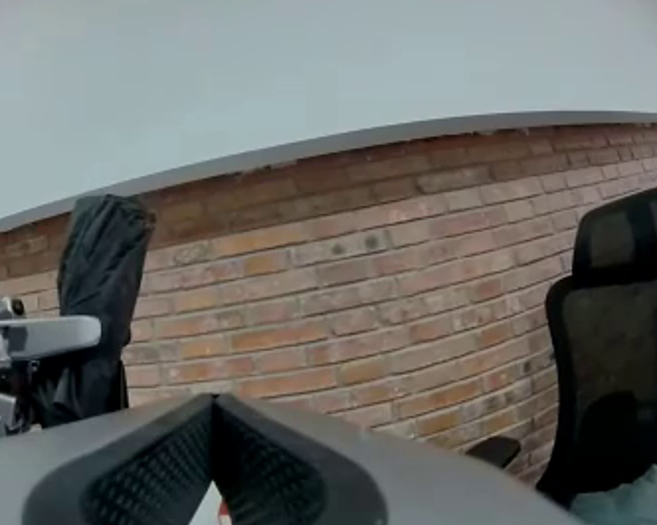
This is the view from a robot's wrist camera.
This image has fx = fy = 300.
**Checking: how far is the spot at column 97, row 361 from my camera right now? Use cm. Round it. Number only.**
17

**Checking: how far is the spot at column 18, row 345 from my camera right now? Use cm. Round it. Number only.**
13

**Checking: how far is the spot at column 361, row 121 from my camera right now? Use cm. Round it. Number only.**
64

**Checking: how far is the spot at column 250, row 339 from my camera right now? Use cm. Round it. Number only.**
68

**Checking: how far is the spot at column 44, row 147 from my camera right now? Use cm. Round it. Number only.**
49

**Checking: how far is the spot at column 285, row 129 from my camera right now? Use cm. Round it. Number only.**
61

